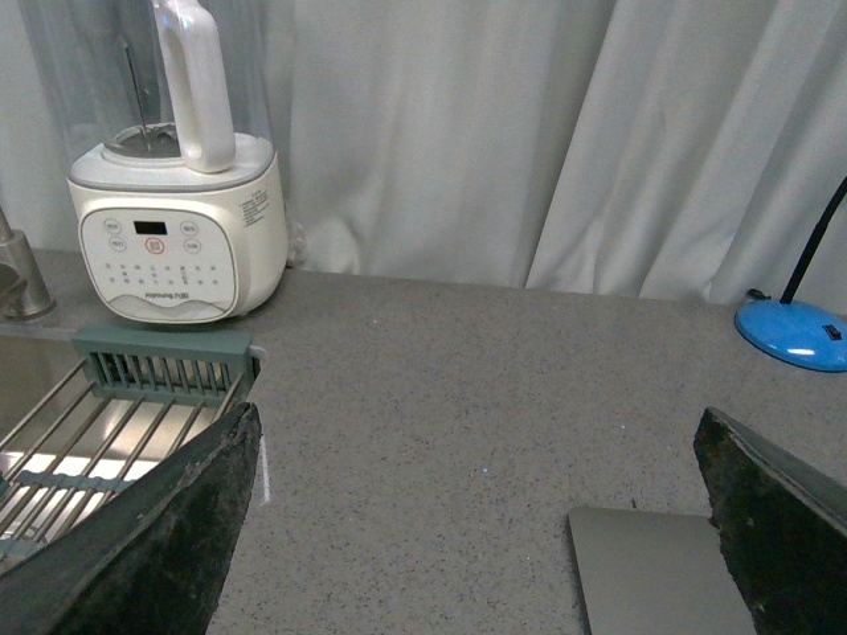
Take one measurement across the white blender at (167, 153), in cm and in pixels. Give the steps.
Physical size ~ 20.0 cm
Opposite edges: (69, 168), (266, 140)
Apparent size = sqrt((266 - 69)**2 + (168 - 140)**2) = 199 px
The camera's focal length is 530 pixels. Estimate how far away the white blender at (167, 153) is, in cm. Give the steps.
Distance = focal length * physical size / apparent size = 530 * 20.0 / 199 = 53.3 cm
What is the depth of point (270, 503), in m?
0.411
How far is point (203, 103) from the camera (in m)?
0.479
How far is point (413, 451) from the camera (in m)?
0.464
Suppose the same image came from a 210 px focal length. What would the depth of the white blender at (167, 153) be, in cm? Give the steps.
Distance = focal length * physical size / apparent size = 210 * 20.0 / 199 = 21.1 cm
